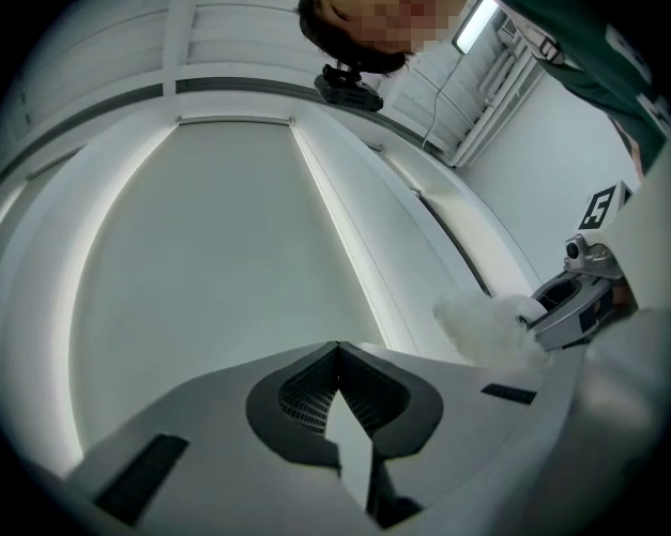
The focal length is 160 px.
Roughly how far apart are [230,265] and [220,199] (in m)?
0.22

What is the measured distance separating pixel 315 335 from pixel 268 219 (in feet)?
0.94

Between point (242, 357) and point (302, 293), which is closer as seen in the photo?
point (242, 357)

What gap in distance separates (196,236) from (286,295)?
244 mm

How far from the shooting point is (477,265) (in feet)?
2.65

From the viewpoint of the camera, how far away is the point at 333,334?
0.921 ft

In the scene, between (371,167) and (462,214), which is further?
(462,214)

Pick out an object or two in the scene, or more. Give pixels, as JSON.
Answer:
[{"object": "duster", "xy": [478, 325]}]

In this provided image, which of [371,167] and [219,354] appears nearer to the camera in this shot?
[219,354]

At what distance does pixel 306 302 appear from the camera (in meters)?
0.30

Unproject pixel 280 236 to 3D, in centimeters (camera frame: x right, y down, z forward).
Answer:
(-12.5, -7.1, 35.5)

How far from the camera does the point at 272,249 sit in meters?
0.33

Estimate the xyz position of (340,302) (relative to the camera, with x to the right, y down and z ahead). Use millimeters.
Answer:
(11, 69, 320)

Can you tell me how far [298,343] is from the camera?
0.25 meters

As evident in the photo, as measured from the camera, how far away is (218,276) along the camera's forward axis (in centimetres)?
26.4

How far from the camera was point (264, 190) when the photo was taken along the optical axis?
420 mm

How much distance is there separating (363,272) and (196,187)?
0.53 m

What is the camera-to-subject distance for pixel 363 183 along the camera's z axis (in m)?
0.40
